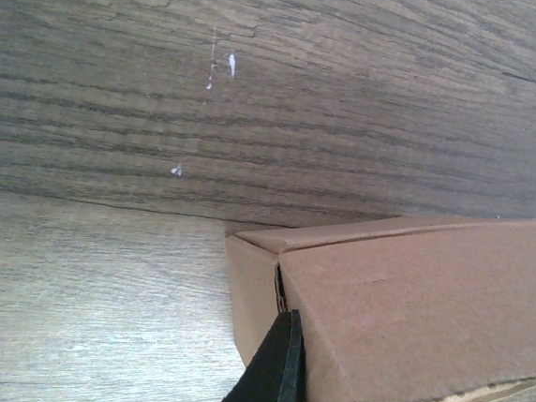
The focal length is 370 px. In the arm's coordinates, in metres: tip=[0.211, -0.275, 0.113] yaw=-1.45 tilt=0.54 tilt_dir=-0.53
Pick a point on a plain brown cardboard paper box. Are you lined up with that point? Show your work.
Plain brown cardboard paper box: at (422, 308)
Going straight down, the gripper lands at: (255, 281)
Gap right in the picture ≈ 0.023 m
Gap up in the picture ≈ 0.008 m (as if seen from straight overhead; perspective puts the point's pixel below the landing spot)
Picture right, in the arm's axes = (cos(yaw), sin(yaw)) = (cos(-1.45), sin(-1.45)) = (0.121, -0.993)
Picture up, in the arm's axes = (-sin(yaw), cos(yaw)) = (0.993, 0.121)
Move = gap right × picture right + gap up × picture up = 0.023 × (0.121, -0.993) + 0.008 × (0.993, 0.121) = (0.011, -0.022) m
Goal = tip + move = (0.211, -0.275) + (0.011, -0.022) = (0.222, -0.297) m
Distance to move = √(0.011² + (-0.022)²) = 0.025 m
Lined up (within 0.02 m)? 0.025 ≥ 0.02, so no
